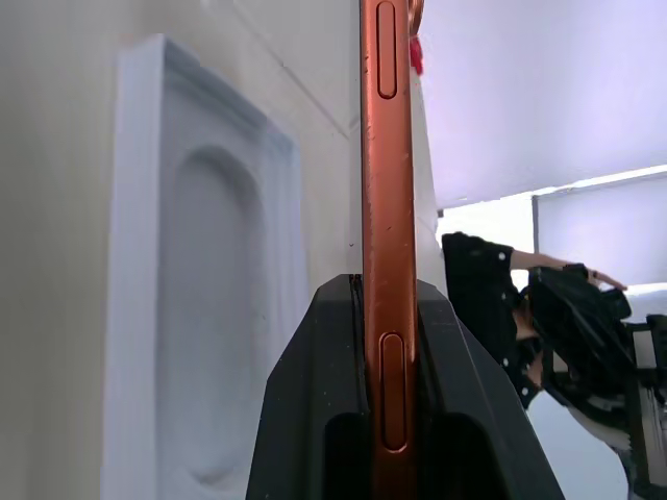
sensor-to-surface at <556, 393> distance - 20.7 centimetres.
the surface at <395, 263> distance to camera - 6.4 centimetres.
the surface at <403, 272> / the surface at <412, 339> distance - 1.1 centimetres.
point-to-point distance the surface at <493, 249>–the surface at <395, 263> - 96.1 centimetres.
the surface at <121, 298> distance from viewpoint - 13.2 centimetres.
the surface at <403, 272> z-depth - 6.4 centimetres.
